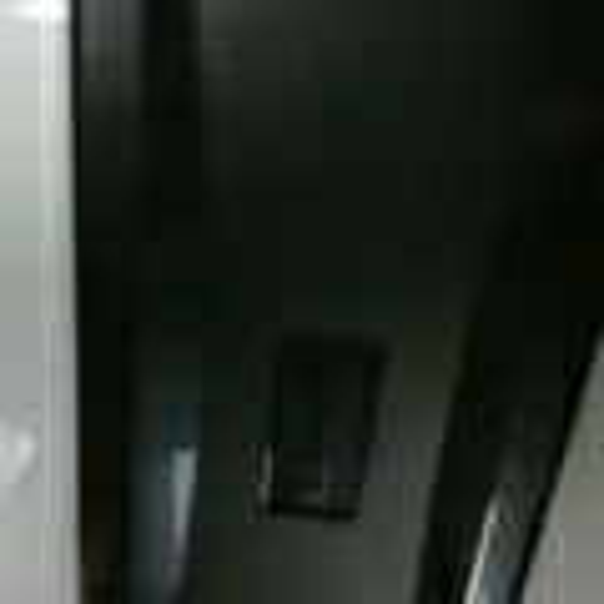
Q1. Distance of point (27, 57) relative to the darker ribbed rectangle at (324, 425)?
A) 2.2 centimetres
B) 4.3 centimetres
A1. B) 4.3 centimetres

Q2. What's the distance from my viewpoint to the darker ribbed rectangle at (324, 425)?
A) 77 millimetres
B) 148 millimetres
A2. A) 77 millimetres

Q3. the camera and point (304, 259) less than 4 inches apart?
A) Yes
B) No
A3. A) Yes

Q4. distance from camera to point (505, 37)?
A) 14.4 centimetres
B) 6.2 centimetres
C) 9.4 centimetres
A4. B) 6.2 centimetres

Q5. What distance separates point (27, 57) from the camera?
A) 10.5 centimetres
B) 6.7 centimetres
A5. B) 6.7 centimetres

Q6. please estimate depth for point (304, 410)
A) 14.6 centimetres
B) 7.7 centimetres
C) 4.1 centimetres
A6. B) 7.7 centimetres

